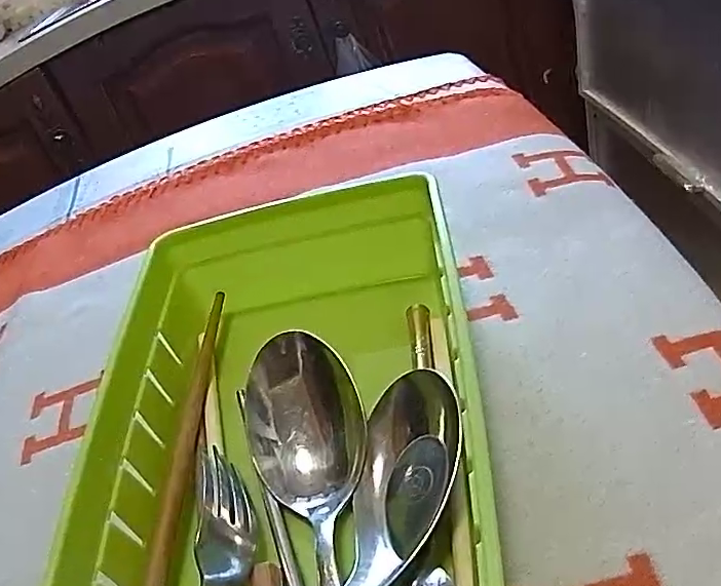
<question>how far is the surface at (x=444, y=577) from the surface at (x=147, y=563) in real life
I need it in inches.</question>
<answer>Around 3.7 in.</answer>
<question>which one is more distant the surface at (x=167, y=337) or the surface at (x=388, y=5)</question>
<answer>The farther one is the surface at (x=388, y=5).</answer>
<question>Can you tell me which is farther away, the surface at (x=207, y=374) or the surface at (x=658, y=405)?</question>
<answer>The surface at (x=207, y=374) is deeper.</answer>
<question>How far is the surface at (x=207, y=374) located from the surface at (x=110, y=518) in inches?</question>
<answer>Roughly 3.3 in.</answer>
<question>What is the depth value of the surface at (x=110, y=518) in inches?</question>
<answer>Close to 6.7 in.</answer>
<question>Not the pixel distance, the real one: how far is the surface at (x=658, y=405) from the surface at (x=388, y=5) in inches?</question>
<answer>Estimated: 31.5 in.</answer>
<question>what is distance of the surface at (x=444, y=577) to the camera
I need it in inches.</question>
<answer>The camera is 6.0 in from the surface at (x=444, y=577).</answer>
